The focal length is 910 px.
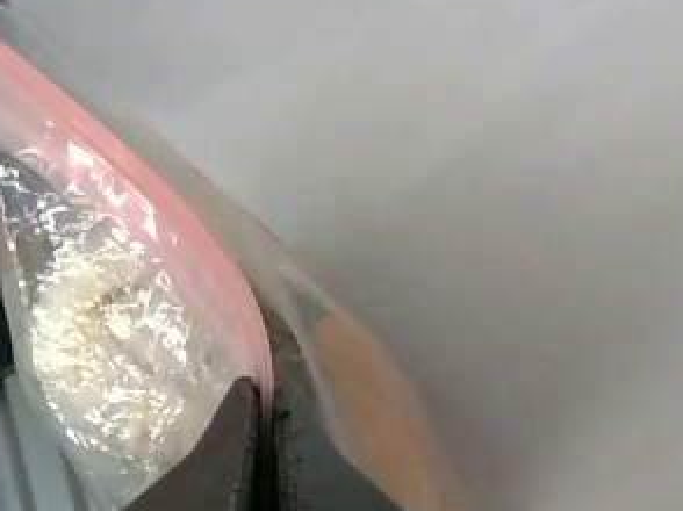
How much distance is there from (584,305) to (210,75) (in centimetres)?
25.1

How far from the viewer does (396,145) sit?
1.563ft

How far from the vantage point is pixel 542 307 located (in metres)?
0.42

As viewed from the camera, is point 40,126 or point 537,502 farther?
point 537,502

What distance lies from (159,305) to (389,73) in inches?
13.53

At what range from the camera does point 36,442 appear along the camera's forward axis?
47.2 centimetres

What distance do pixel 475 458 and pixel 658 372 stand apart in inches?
3.40

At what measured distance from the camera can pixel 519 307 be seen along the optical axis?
0.43m

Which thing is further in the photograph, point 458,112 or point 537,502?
point 458,112

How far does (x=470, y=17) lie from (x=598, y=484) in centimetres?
24.8

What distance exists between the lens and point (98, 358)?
181 millimetres

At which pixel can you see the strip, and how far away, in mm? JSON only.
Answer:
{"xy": [29, 98], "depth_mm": 177}

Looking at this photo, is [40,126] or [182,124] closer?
[40,126]

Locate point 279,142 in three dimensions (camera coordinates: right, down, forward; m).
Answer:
(-0.034, -0.061, 0.499)

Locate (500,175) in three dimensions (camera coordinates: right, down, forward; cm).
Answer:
(7.7, -3.8, 45.3)

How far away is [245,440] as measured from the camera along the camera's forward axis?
0.395 ft

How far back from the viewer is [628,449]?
0.39m

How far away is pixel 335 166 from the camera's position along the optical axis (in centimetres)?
48.3
